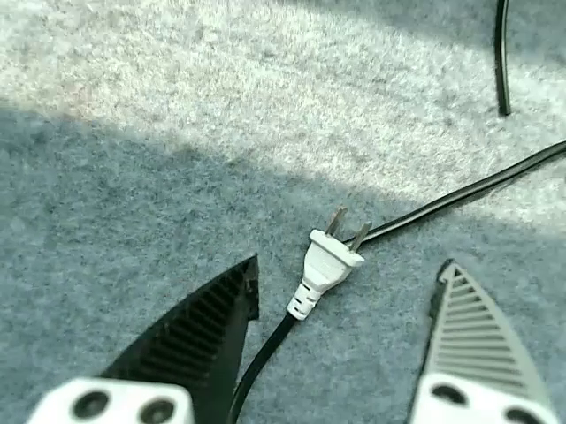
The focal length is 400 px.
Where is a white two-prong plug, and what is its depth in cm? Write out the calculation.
Position in the image: (331, 260)
Opposite edges: (309, 247), (342, 281)
Size in pixels = sqrt((342 - 309)^2 + (281 - 247)^2) = 47 px
True size ≈ 2.0 cm
Depth = focal length * true size / size in pixels = 400 * 2.0 / 47 = 17.0 cm
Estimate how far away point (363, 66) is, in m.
0.18
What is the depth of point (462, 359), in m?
0.09
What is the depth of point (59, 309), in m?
0.17
